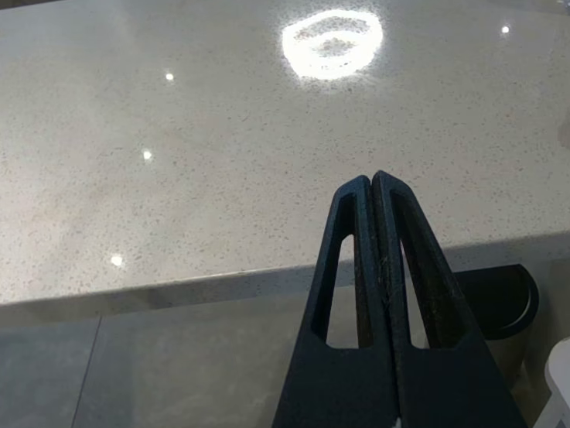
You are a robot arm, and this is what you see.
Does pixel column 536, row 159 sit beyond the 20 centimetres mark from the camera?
Yep.
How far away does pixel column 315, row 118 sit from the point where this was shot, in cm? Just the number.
52.6
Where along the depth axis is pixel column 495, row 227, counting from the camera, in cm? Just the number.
39.2
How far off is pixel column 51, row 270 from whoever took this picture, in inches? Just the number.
17.9
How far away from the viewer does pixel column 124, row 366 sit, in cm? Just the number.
131.6
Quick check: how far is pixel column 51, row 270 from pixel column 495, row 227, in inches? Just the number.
15.1
